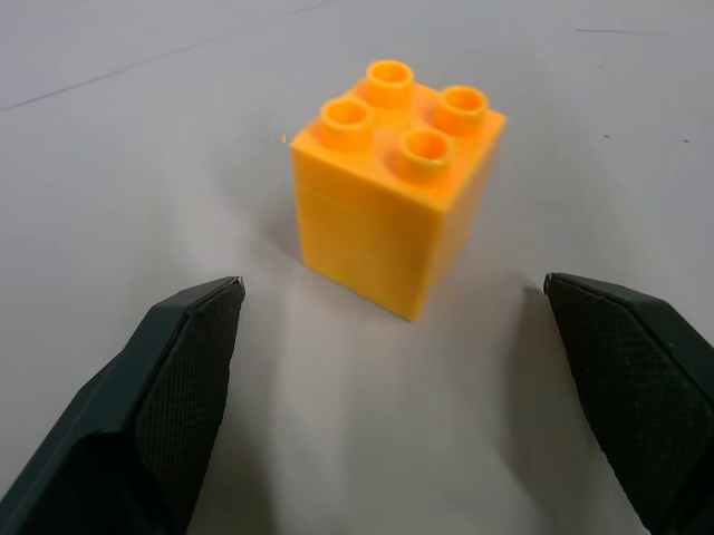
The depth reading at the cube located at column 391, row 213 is 8.0 cm.
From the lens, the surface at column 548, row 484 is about 8.0 cm away.
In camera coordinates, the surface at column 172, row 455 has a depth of 6.2 cm.
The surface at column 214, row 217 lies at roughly 11.6 cm from the camera.
